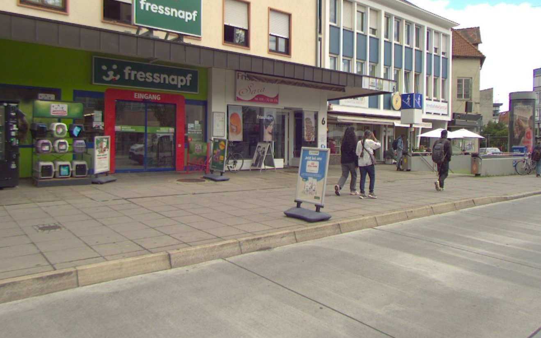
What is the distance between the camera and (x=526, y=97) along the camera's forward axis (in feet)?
82.4

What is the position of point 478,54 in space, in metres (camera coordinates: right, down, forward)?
(17.23, -9.09, 33.62)

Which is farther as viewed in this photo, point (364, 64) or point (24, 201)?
point (364, 64)

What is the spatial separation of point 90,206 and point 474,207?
26.4 ft

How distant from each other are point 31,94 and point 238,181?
5.91 m

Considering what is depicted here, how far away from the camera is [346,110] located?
76.2ft

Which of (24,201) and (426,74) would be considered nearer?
(24,201)

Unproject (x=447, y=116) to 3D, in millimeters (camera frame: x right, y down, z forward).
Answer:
(12897, -3702, 29850)

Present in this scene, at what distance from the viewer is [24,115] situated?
10.5m

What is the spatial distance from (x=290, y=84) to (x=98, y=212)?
418 inches

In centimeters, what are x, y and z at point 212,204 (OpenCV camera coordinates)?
(-111, 65, 781)

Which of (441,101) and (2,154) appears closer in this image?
(2,154)

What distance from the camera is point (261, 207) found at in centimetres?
775

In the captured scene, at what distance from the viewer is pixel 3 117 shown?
9006 millimetres

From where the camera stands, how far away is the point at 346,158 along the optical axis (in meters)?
9.98

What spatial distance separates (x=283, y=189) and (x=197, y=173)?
12.7 feet

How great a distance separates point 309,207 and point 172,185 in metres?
3.91

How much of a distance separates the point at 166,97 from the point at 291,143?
5988 mm

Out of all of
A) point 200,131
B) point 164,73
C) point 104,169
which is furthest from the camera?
point 200,131

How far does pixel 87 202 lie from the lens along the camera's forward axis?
7666 mm

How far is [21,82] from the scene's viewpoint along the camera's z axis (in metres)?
10.4

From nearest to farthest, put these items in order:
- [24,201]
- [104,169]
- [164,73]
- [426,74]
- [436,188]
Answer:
[24,201] < [104,169] < [436,188] < [164,73] < [426,74]

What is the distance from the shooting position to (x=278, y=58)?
1312cm
